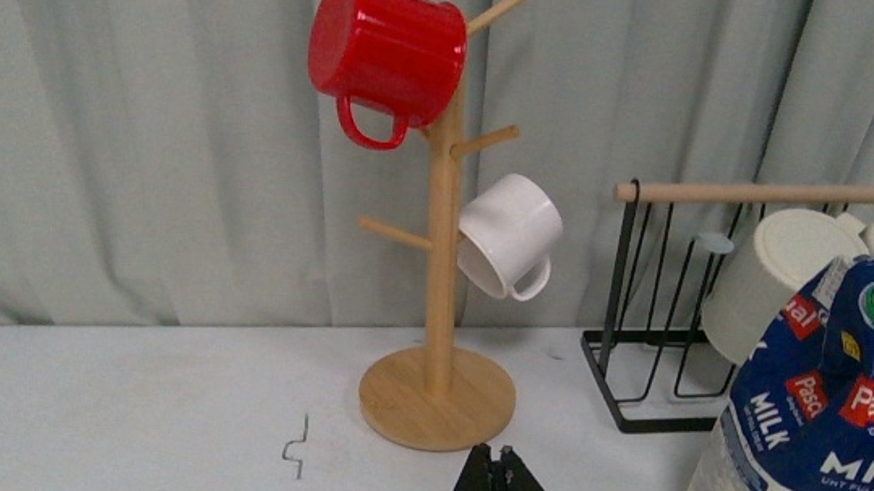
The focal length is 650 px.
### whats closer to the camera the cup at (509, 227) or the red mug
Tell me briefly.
The red mug is closer to the camera.

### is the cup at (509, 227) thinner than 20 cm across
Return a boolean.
true

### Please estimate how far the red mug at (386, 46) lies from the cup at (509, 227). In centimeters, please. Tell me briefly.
About 16.2 cm, straight-line.

